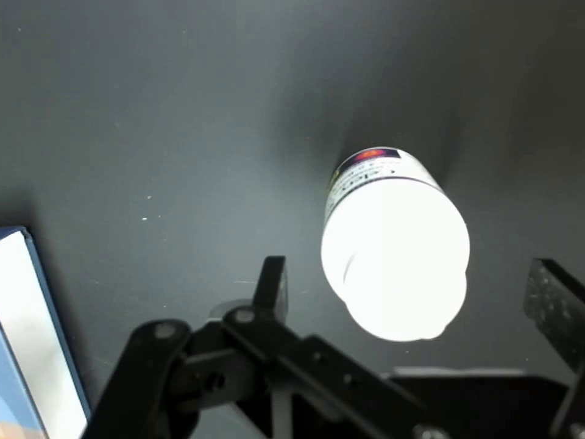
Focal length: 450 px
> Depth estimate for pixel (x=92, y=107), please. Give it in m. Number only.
0.233
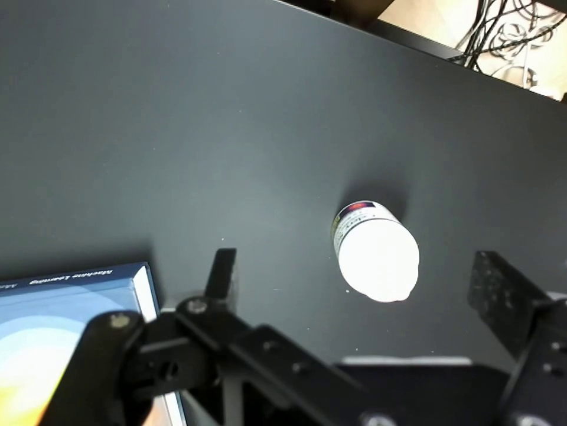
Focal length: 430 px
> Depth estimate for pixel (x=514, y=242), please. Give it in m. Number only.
0.380
